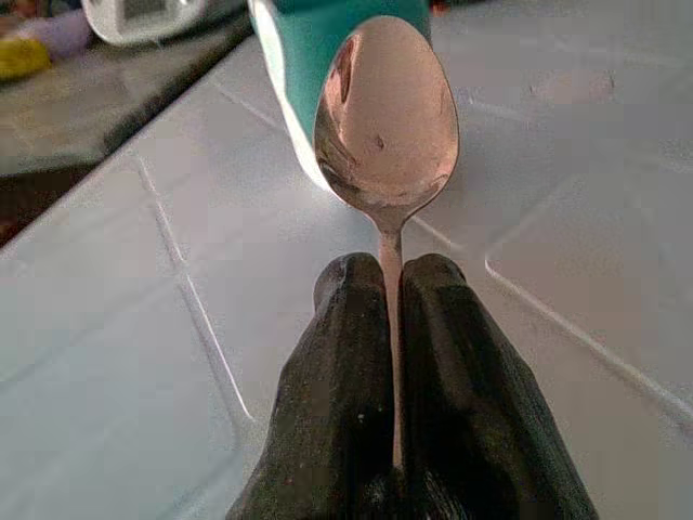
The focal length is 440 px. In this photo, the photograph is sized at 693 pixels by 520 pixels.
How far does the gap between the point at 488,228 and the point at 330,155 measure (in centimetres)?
9.8

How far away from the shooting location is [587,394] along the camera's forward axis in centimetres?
12.7

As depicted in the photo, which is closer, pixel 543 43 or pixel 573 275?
pixel 573 275

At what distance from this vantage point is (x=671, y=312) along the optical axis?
5.55 inches

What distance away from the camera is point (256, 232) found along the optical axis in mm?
231

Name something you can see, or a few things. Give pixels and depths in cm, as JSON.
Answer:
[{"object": "spoon", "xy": [387, 118], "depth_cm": 12.0}]

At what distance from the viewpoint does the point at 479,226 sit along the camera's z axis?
0.634ft

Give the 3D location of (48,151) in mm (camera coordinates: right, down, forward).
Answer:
(-302, -105, 442)

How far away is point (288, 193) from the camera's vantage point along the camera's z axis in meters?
0.256

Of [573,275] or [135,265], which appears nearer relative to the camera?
[573,275]

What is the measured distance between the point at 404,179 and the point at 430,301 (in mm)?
53

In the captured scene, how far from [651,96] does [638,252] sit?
13.8cm

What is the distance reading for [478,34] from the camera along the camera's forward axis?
40.2cm

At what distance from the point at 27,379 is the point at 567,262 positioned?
0.226m

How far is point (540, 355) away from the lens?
0.455ft

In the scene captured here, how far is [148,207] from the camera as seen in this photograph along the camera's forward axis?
28.7cm

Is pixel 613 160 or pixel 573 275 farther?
pixel 613 160

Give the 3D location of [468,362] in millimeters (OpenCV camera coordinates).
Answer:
(18, 16, 63)
